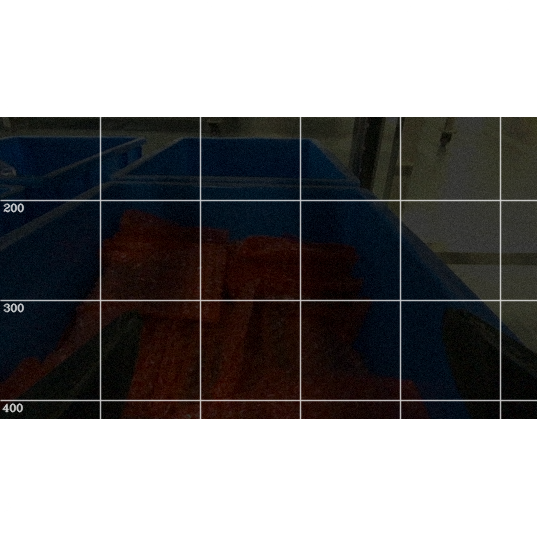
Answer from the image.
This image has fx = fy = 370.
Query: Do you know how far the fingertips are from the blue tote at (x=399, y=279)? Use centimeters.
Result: Approximately 23.8 centimeters
